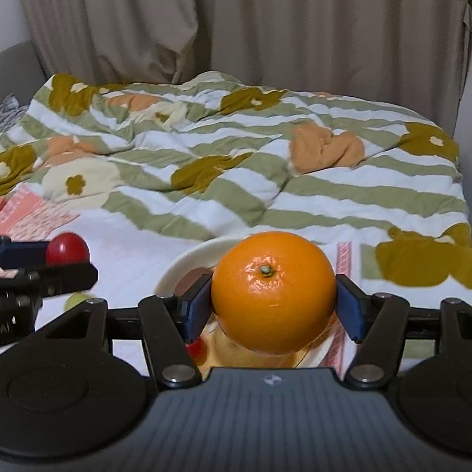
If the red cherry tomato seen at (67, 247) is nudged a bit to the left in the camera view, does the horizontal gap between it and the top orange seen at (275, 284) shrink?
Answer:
No.
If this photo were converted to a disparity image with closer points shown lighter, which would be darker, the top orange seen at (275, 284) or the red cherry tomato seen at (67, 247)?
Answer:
The red cherry tomato.
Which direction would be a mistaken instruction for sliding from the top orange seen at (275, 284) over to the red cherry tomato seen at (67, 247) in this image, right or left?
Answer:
Right.
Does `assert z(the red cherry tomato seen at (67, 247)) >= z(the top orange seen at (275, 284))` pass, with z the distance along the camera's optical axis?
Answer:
Yes.
